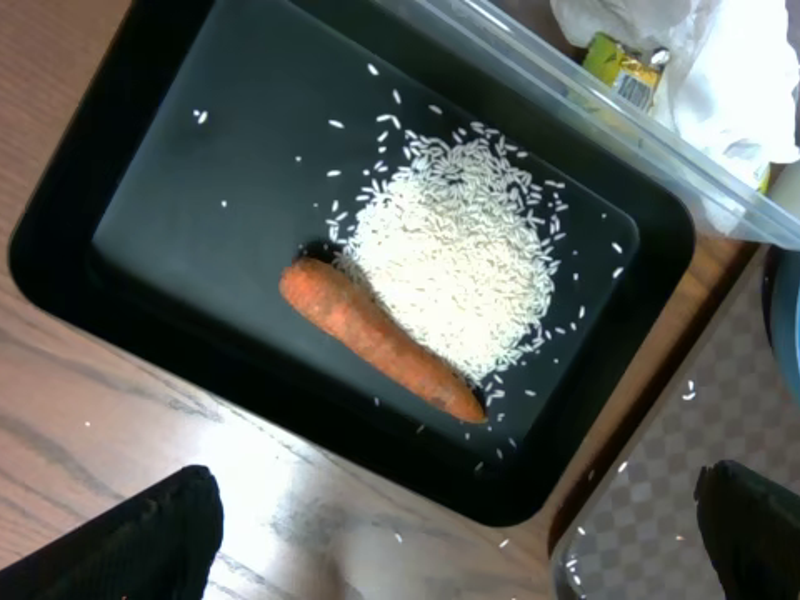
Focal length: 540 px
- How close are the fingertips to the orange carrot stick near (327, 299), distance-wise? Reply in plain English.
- From the fingertips, the distance to the orange carrot stick near (327, 299) comes to 17.4cm.
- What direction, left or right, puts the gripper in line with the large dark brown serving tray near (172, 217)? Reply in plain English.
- The large dark brown serving tray near (172, 217) lies to the gripper's left.
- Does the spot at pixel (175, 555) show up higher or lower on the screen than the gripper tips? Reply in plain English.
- In the frame, the spot at pixel (175, 555) appears lower than the gripper tips.
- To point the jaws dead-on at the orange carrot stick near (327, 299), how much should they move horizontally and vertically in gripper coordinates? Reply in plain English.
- In the gripper's frame, pointing the fingers straight at the orange carrot stick near (327, 299) calls for a shift of 6.0cm left and 3.9cm down.
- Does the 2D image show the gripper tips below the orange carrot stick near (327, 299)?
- Yes.
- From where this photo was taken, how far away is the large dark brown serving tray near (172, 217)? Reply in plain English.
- Along the camera's viewing axis, the large dark brown serving tray near (172, 217) is 26.8cm out.
